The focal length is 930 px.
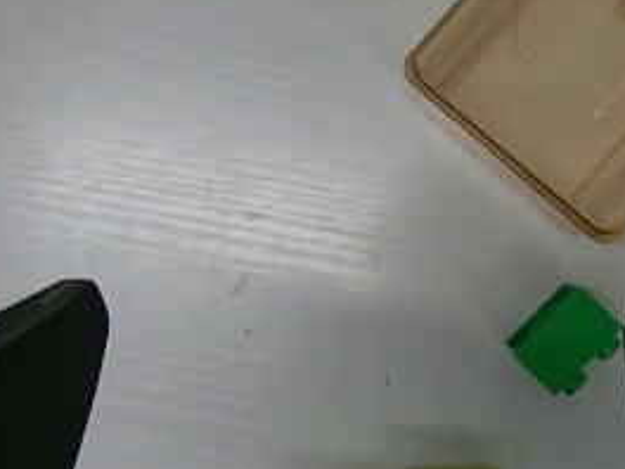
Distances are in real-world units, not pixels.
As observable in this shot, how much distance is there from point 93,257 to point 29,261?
0.023 m

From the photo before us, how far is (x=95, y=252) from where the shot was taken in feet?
1.118

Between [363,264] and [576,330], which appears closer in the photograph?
[576,330]

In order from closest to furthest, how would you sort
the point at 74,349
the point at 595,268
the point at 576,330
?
the point at 74,349 → the point at 576,330 → the point at 595,268

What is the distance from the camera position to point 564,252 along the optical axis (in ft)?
1.060

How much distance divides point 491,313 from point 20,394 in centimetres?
22.6

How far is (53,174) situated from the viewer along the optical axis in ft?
1.125

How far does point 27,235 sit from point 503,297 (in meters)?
0.172

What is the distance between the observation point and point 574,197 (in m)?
0.323

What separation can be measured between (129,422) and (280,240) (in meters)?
0.084

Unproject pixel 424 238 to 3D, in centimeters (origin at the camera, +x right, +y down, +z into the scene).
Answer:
(4.0, 0.1, 32.8)

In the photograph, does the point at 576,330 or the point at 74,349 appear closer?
the point at 74,349

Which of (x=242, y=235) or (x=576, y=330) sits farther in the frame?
(x=242, y=235)

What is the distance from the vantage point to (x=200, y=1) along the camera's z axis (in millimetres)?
338

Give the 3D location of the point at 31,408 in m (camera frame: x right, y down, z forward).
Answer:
(-0.037, 0.023, 0.127)

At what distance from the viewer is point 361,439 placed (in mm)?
330

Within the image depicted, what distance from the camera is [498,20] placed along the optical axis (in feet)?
1.066

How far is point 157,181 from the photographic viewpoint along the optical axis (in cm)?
33.9

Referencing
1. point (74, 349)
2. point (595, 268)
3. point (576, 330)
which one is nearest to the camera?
point (74, 349)

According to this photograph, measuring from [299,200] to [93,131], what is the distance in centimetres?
7.9

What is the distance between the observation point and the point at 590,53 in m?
0.322

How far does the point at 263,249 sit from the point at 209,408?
0.195ft

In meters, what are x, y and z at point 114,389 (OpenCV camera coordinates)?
(-0.070, 0.055, 0.339)
